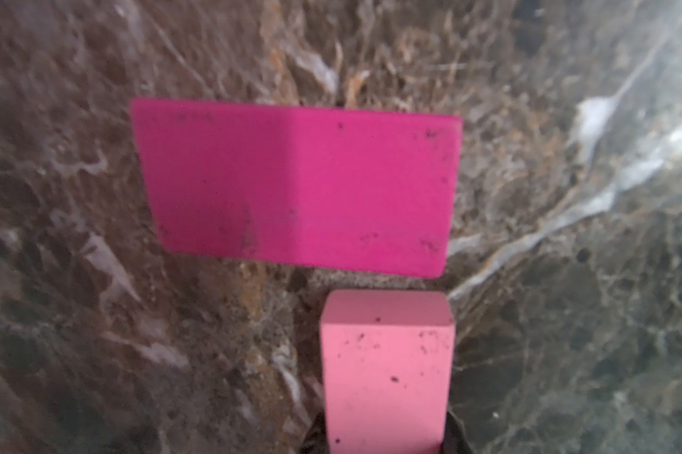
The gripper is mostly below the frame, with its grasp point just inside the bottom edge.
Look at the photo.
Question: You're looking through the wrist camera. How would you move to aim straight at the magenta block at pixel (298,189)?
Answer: Roughly 1.6 cm left and 7.0 cm up.

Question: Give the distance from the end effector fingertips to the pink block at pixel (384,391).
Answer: Looks like 2.9 cm.

